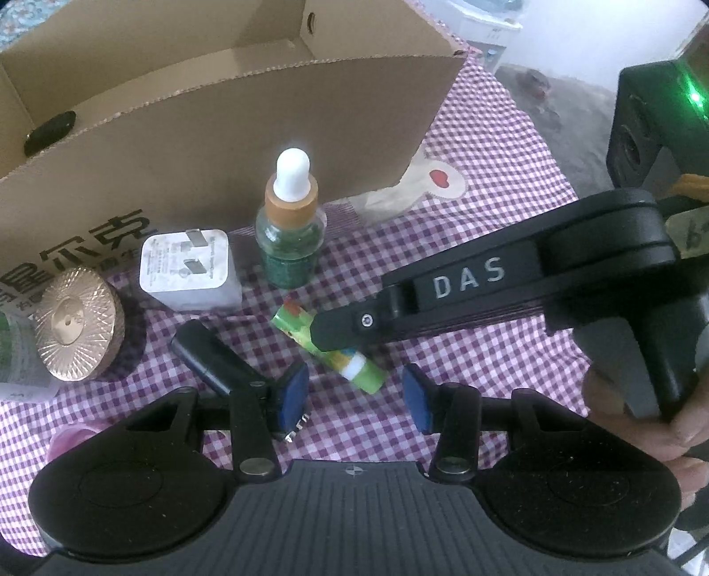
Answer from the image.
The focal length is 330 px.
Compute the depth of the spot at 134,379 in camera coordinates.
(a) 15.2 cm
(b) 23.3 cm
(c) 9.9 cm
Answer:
(a) 15.2 cm
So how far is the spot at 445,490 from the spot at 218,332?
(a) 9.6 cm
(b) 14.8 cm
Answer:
(b) 14.8 cm
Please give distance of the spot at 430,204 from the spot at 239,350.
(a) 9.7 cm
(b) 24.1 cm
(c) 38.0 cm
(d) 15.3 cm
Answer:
(d) 15.3 cm
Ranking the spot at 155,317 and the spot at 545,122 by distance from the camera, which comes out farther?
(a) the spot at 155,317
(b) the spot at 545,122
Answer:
(b) the spot at 545,122
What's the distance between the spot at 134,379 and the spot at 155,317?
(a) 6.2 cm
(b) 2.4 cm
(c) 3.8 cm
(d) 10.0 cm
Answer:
(c) 3.8 cm
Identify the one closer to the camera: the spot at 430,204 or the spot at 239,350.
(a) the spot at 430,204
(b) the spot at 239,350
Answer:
(b) the spot at 239,350
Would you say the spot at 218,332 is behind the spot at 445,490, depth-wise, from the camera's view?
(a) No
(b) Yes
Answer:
(b) Yes
